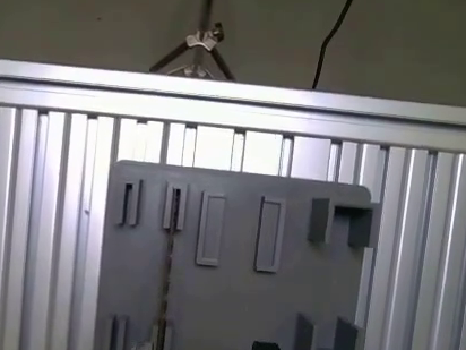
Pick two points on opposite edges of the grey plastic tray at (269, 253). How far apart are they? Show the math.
True span ≈ 20.6 cm
Edges: (100, 290), (353, 317)
Apparent span = √((353 − 100)² + (317 − 290)²) = 254 px
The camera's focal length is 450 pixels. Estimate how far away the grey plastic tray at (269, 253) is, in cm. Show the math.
Distance = focal length × true span ÷ apparent span = 450 × 20.6 ÷ 254 = 36.5 cm
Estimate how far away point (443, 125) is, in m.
0.361
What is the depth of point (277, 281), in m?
0.358
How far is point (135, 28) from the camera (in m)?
1.089
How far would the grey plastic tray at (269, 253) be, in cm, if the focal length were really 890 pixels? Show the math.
Distance = focal length × true span ÷ apparent span = 890 × 20.6 ÷ 254 = 72.2 cm
